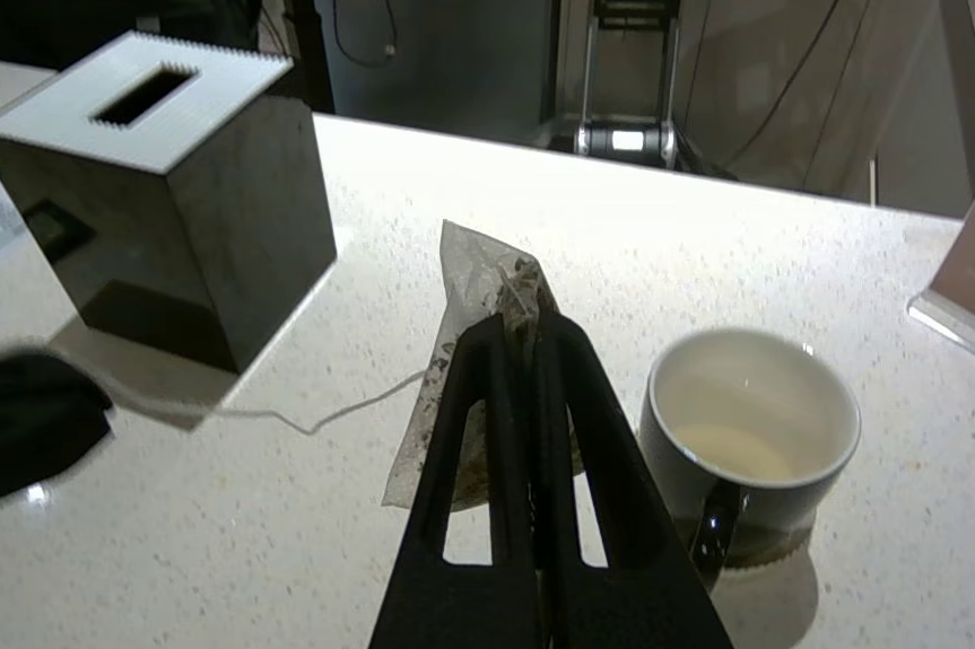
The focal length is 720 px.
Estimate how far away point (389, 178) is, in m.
0.602
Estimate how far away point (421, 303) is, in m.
0.504
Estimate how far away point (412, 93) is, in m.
1.769
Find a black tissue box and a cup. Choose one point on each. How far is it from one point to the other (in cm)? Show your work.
Black tissue box: at (165, 192), depth ~ 36.4 cm
Cup: at (751, 429), depth ~ 33.5 cm
Offset across the image ~ 31.1 cm
Depth offset = 36.4 - 33.5 = 2.9 cm
Total distance = sqrt(offset across the image**2 + depth offset**2) = sqrt(31.1**2 + 2.9**2) = 31.2 cm
